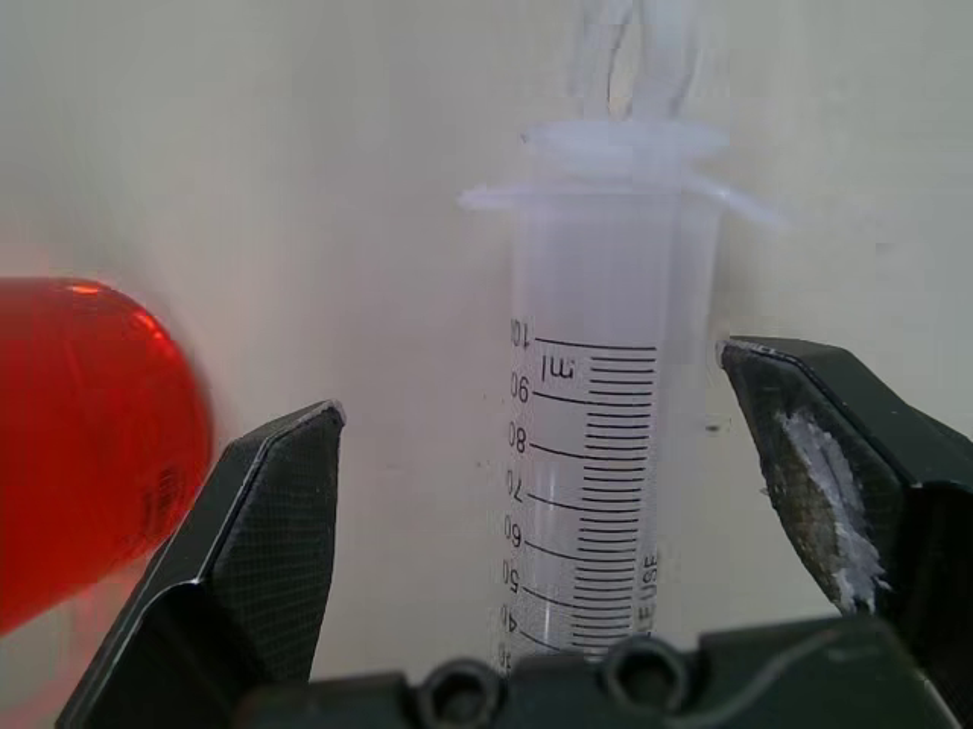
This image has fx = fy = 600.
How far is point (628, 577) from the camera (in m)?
0.102
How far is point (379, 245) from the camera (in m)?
0.126
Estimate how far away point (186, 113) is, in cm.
13.3
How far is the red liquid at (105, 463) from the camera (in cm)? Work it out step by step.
Physical size ~ 7.1 cm
Endpoints: (105, 287), (105, 574)
Size in the image = 574 - 287 = 287 px
Depth = focal length * physical size / size in the image = 600 * 7.1 / 287 = 14.8 cm
